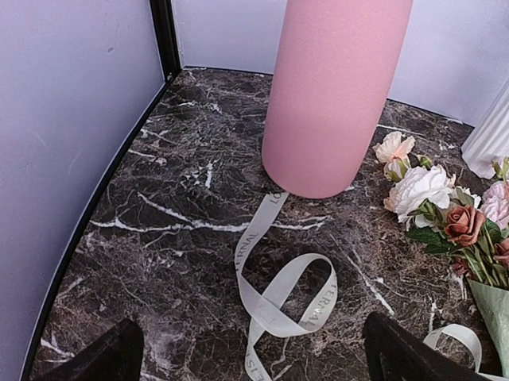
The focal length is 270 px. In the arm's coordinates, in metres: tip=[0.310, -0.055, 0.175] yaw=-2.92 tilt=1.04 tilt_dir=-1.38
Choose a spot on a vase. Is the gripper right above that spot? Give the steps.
Vase: pixel (338, 55)
Going straight down, the gripper lands at: (244, 351)
Gap right in the image ≈ 0.063 m
Gap up in the image ≈ 0.172 m
Image right, in the arm's axes = (cos(yaw), sin(yaw)) = (cos(-2.92), sin(-2.92)) = (-0.976, -0.220)
Image up, in the arm's axes = (-sin(yaw), cos(yaw)) = (0.220, -0.976)
Move = gap right × image right + gap up × image up = 0.063 × (-0.976, -0.220) + 0.172 × (0.220, -0.976) = (-0.024, -0.182) m
Target = tip + move = (0.310, -0.055) + (-0.024, -0.182) = (0.286, -0.237) m
Distance to move = √((-0.024)² + (-0.182)²) = 0.184 m
Lined up (within 0.02 m)? 0.184 ≥ 0.02, so no
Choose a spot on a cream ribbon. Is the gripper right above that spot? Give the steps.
Cream ribbon: pixel (264, 307)
Going straight down, the gripper lands at: (244, 351)
Gap right in the image ≈ 0.018 m
Gap up in the image ≈ 0.041 m
Image right, in the arm's axes = (cos(yaw), sin(yaw)) = (cos(-2.92), sin(-2.92)) = (-0.976, -0.220)
Image up, in the arm's axes = (-sin(yaw), cos(yaw)) = (0.220, -0.976)
Move = gap right × image right + gap up × image up = 0.018 × (-0.976, -0.220) + 0.041 × (0.220, -0.976) = (-0.009, -0.044) m
Target = tip + move = (0.310, -0.055) + (-0.009, -0.044) = (0.301, -0.099) m
Distance to move = √((-0.009)² + (-0.044)²) = 0.045 m
Lined up (within 0.02 m)? 0.045 ≥ 0.02, so no
